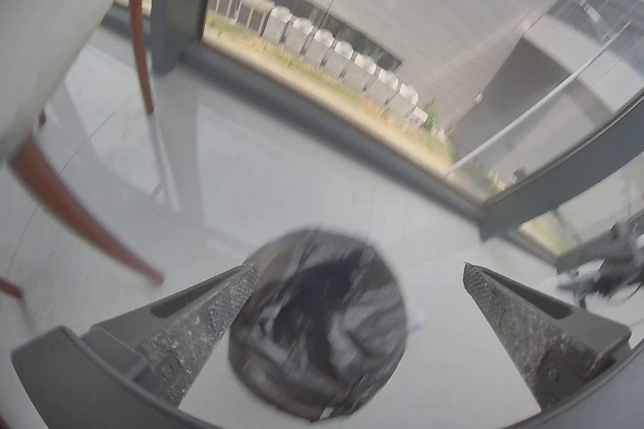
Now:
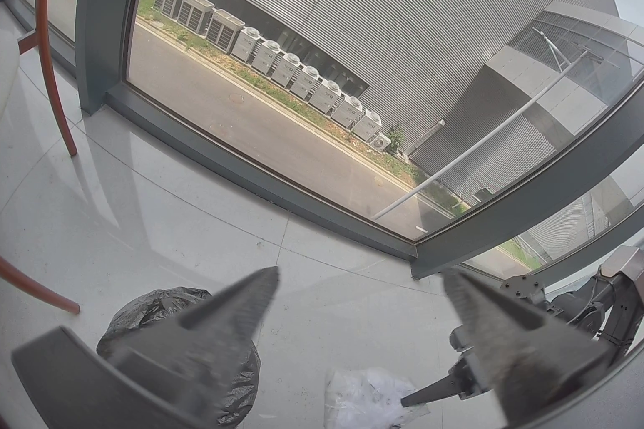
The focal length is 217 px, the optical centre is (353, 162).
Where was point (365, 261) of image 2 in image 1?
[442, 217]
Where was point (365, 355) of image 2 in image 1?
[450, 306]
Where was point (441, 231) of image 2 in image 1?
[508, 191]
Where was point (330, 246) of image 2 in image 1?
[413, 200]
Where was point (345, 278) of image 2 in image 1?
[429, 232]
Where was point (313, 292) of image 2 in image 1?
[405, 243]
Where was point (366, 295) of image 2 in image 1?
[446, 249]
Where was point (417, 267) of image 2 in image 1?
[484, 230]
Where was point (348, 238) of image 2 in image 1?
[426, 194]
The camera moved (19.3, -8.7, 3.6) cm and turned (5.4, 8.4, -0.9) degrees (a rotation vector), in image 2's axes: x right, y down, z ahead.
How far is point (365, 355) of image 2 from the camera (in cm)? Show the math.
In image 1: (450, 306)
Lens distortion: too large to triangulate
Depth ≈ 57.7 cm
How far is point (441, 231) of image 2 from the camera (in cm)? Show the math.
In image 1: (508, 191)
Lens distortion: too large to triangulate
Depth ≈ 93.8 cm
